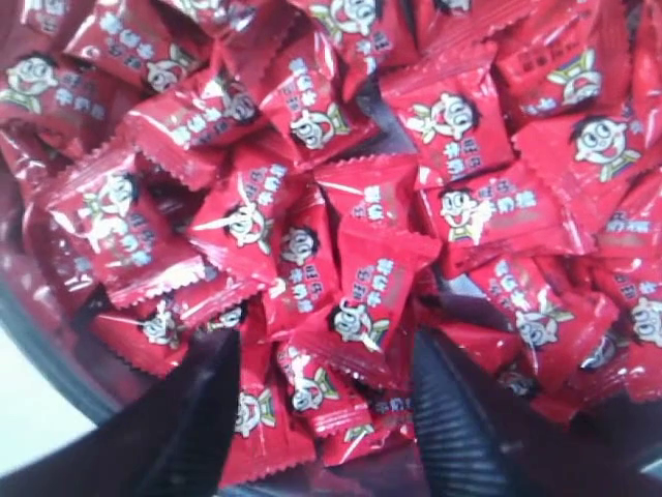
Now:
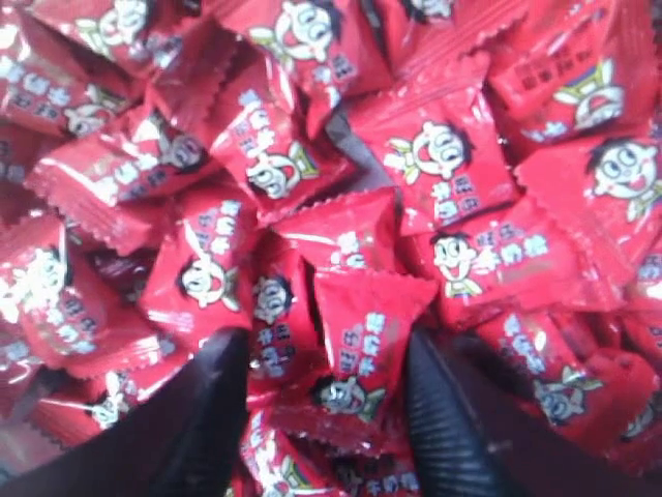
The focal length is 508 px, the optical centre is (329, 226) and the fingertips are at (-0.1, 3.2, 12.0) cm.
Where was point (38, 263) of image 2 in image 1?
[108, 186]
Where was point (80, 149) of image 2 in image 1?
[159, 103]
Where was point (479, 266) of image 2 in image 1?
[478, 214]
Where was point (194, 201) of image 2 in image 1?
[249, 157]
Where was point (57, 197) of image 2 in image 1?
[142, 142]
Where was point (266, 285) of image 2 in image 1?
[296, 234]
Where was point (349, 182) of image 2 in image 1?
[374, 141]
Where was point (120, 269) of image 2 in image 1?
[172, 207]
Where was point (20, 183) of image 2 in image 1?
[100, 120]
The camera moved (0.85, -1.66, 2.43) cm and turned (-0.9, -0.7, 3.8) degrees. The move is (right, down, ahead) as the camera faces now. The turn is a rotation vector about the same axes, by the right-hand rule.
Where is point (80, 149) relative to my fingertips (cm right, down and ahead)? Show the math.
Same point in image 1: (159, 103)
Lens distortion: small
Without the rotation = (159, 103) rotated by (0.9, 0.7, -3.8) degrees = (157, 106)
Shift in x = 157 - 80 = 77 px
Pixels from centre = 157 - 329 = -172 px
Depth = (focal length × move right - pixels from centre × move ahead) / shift = (508 × 0.85 - (-172) × 2.43) / 77 = (431.8 - (-417.96)) / 77 = 849.76 / 77 = 11.0 cm
Right of the camera = (x - centre x) × depth / focal length = (80 - 329) × 11.0 / 508 = -5.4 cm
Down from the camera = (y - centre y) × depth / focal length = (149 - 226) × 11.0 / 508 = -1.7 cm
From the fingertips = (right, down, depth) - fingertips = (-5.4, -1.7, 11.0) - (-0.1, 3.2, 12.0) = (-5.3, -4.9, -1.0) cm
Would the fingertips close on that exact spot? no
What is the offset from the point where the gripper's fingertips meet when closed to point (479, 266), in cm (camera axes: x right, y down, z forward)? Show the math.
Same point in image 1: (478, 214)
Lens distortion: small
Without the rotation = (478, 214) rotated by (0.9, 0.7, -3.8) degrees = (483, 196)
Shift in y = 196 - 266 = -70 px
Pixels from centre = 196 - 226 = -30 px
Depth = (focal length × move down - pixels from centre × move ahead) / shift = (508 × (-1.66) - (-30) × 2.43) / (-70) = (-843.28 - (-72.9)) / (-70) = -770.38 / (-70) = 11.0 cm
Right of the camera = (x - centre x) × depth / focal length = (479 - 329) × 11.0 / 508 = 3.2 cm
Down from the camera = (y - centre y) × depth / focal length = (266 - 226) × 11.0 / 508 = 0.9 cm
From the fingertips = (right, down, depth) - fingertips = (3.2, 0.9, 11.0) - (-0.1, 3.2, 12.0) = (3.3, -2.3, -1.0) cm
Would the fingertips close on that exact spot? no
